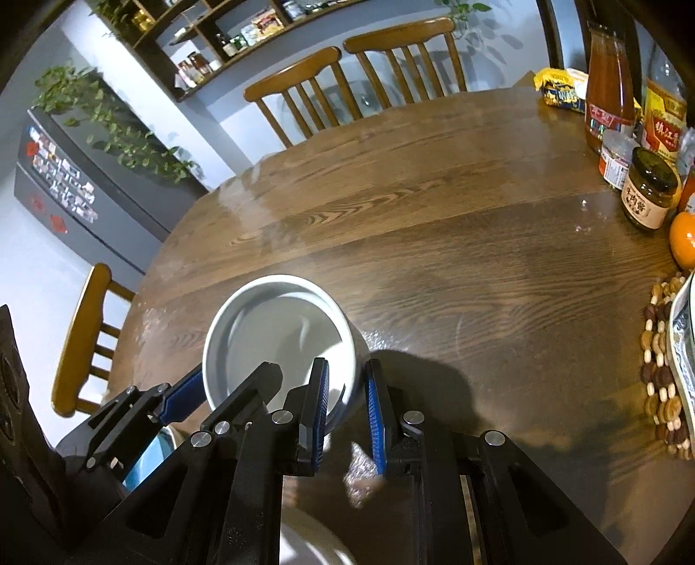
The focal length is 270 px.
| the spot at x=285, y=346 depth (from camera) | 16.0 cm |
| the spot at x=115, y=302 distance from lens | 129.2 cm |
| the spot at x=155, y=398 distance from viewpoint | 11.0 cm |
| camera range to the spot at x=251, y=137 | 119.1 cm |
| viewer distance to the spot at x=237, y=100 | 98.8 cm |
